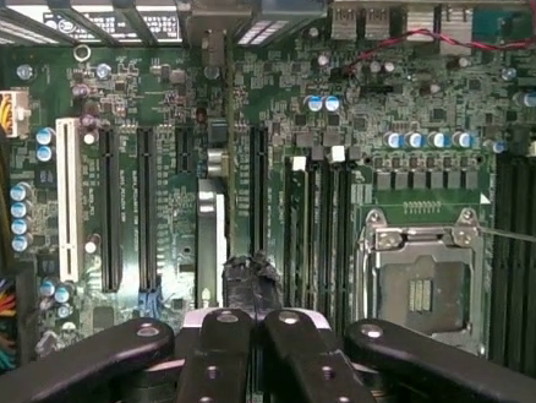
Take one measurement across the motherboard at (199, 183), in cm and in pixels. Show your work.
Actual span ≈ 27.2 cm
Opposite edges: (13, 185), (495, 181)
Span in pixels = √((495 − 13)² + (185 − 181)²) = 482 px
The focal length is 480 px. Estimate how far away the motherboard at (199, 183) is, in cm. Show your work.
Distance from the camera = focal length × actual span ÷ span in pixels = 480 × 27.2 ÷ 482 = 27.1 cm
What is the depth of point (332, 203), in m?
0.271
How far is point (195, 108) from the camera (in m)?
0.265
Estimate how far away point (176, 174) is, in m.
0.267
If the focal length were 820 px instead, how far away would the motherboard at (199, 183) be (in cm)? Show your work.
Distance from the camera = focal length × actual span ÷ span in pixels = 820 × 27.2 ÷ 482 = 46.3 cm
